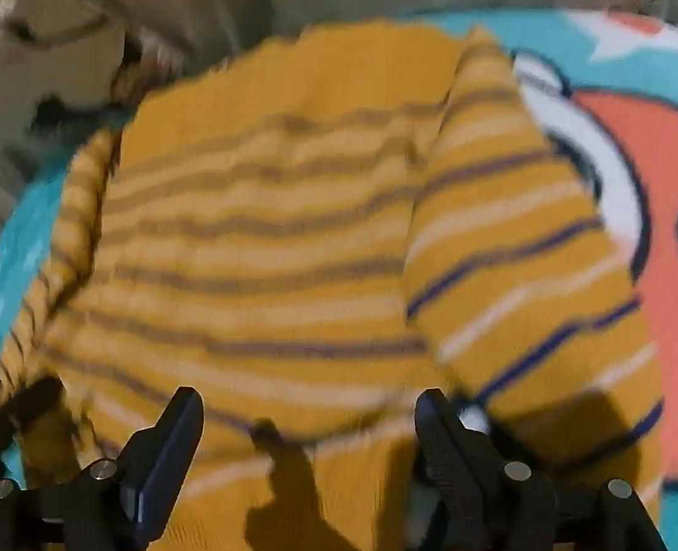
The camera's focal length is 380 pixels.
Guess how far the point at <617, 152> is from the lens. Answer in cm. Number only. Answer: 17.5
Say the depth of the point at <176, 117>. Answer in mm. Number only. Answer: 350
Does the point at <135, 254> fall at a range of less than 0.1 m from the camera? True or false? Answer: False
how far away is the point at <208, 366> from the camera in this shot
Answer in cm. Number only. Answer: 20.9
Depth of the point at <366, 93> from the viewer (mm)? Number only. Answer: 257
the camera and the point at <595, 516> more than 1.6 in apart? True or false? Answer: True
